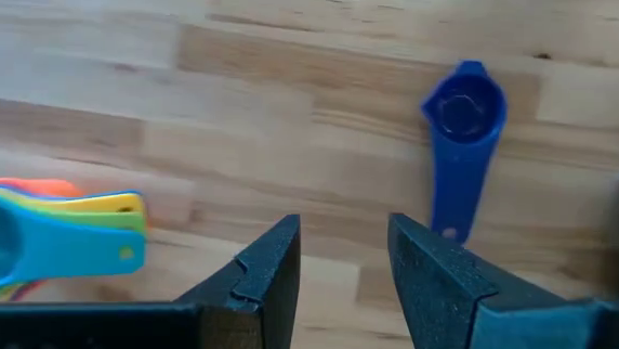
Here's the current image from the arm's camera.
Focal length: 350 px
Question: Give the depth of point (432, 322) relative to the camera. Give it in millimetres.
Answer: 77 millimeters.

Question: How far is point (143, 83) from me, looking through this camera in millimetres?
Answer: 295 millimeters.

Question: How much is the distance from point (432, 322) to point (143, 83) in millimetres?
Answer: 295 millimeters.

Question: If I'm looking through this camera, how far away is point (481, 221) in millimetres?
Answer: 270 millimeters.

